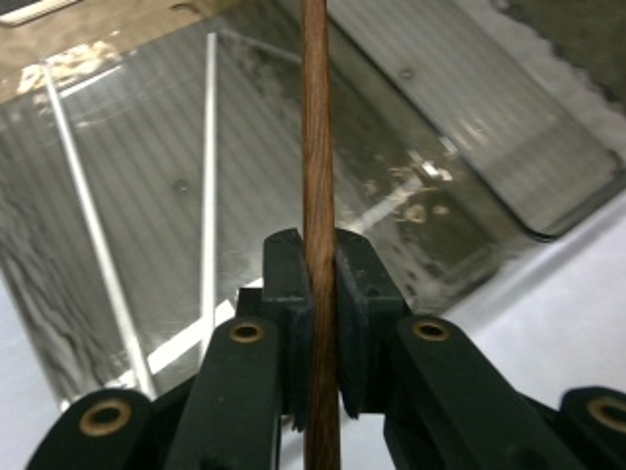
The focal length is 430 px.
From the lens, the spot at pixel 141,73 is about 26 centimeters away.
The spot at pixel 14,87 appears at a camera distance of 25 centimeters.
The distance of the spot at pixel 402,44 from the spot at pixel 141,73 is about 18 centimeters.
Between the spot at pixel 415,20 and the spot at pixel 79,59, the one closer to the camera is the spot at pixel 79,59.
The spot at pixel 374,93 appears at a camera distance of 28 centimeters.
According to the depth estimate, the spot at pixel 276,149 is 25 centimeters from the camera.
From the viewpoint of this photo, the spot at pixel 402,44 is 30 centimeters away.
